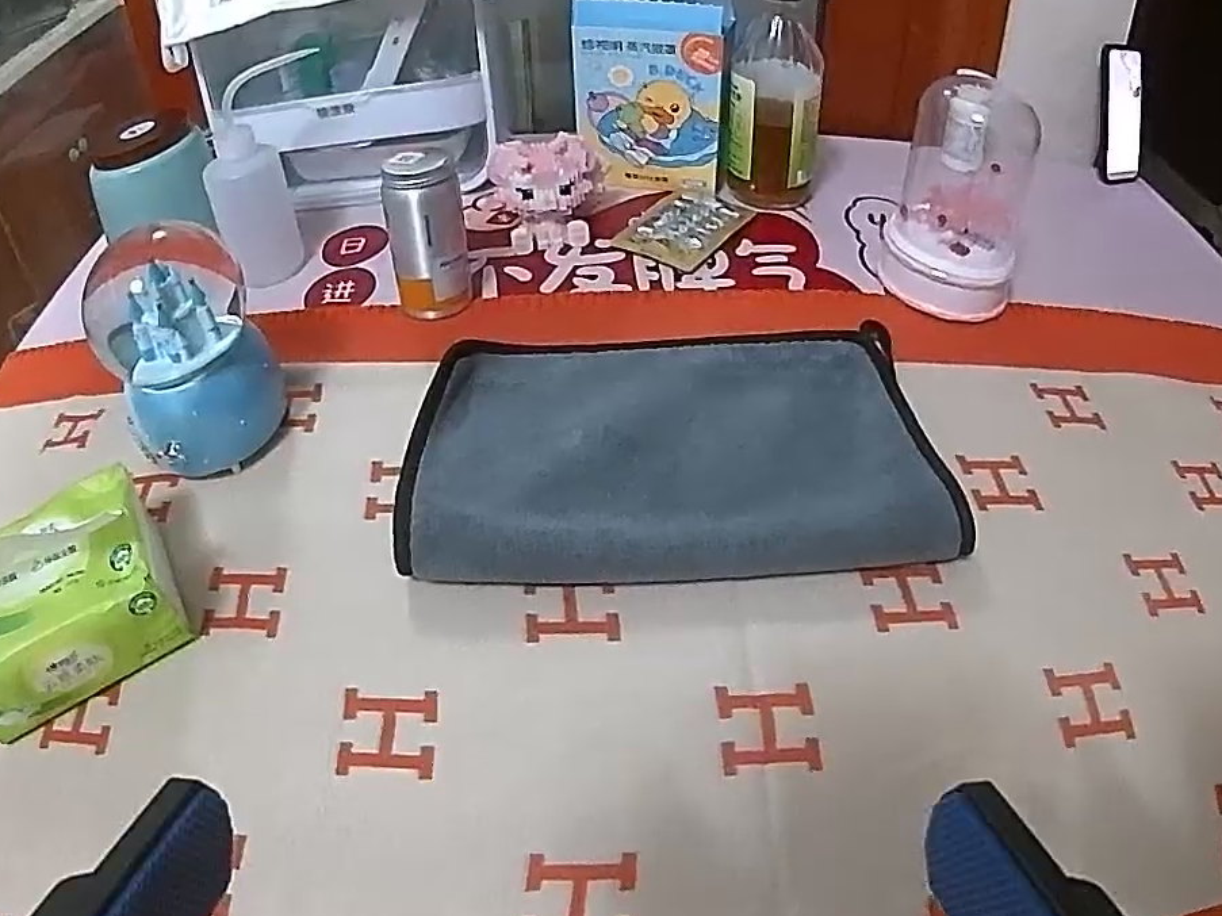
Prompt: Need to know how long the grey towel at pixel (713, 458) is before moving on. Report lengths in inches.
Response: 11.5

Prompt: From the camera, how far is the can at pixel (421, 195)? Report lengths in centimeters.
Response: 49.1

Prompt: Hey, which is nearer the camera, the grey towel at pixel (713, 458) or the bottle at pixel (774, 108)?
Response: grey towel

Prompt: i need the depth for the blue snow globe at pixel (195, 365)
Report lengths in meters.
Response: 0.427

